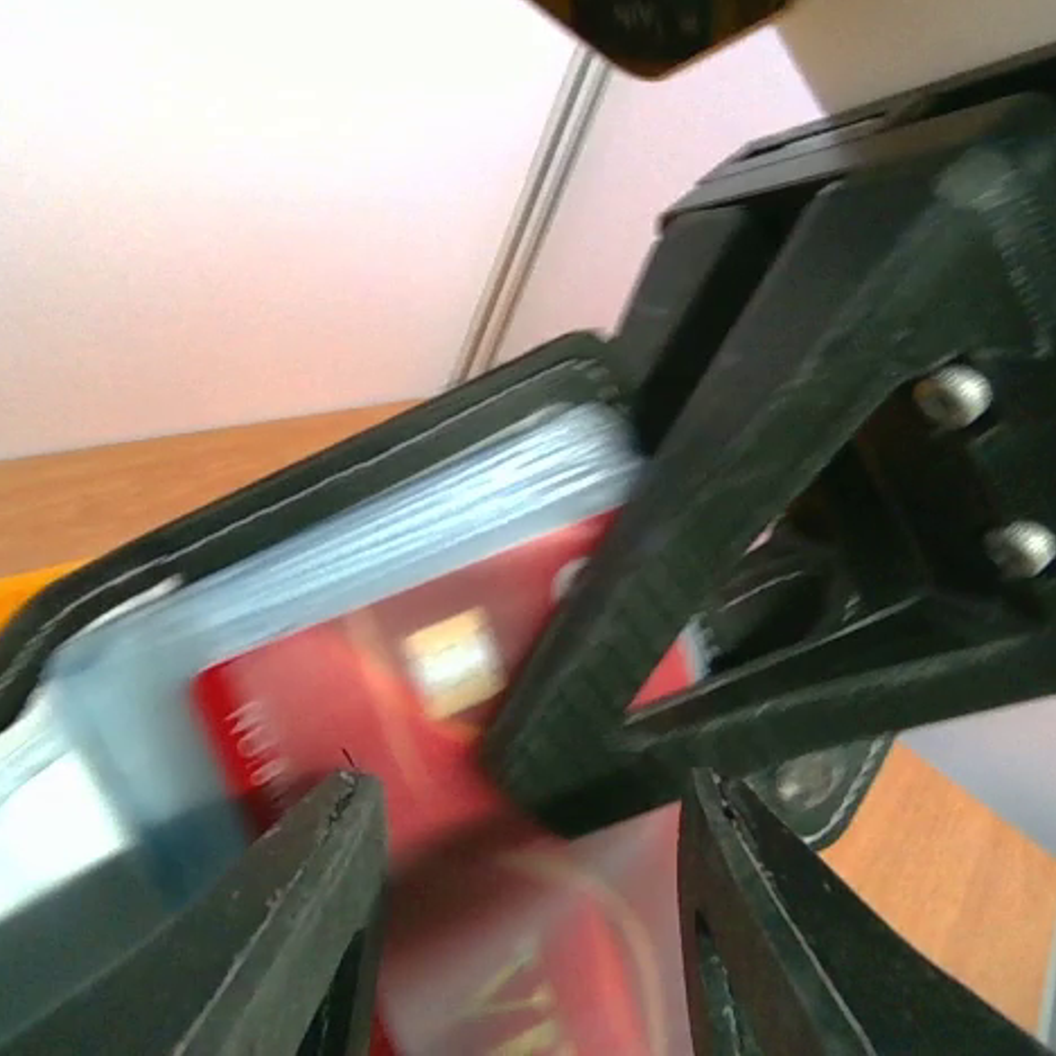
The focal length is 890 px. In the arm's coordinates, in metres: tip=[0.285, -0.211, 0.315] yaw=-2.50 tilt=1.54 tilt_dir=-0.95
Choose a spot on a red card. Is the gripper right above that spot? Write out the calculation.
Red card: at (529, 937)
Spot straight below the gripper: (529, 824)
Offset right in the picture ≈ 0.008 m
Offset up in the picture ≈ 0.002 m
Picture right, in the arm's axes = (cos(yaw), sin(yaw)) = (cos(-2.50), sin(-2.50)) = (-0.801, -0.598)
Picture up, in the arm's axes = (-sin(yaw), cos(yaw)) = (0.598, -0.801)
Move = offset right · picture right + offset up · picture up = 0.008 · (-0.801, -0.598) + 0.002 · (0.598, -0.801) = (-0.005, -0.006) m
Target = tip + move = (0.285, -0.211) + (-0.005, -0.006) = (0.280, -0.217) m
Distance to move = √((-0.005)² + (-0.006)²) = 0.008 m
Lined up (within 0.02 m)? 0.008 < 0.02, so yes
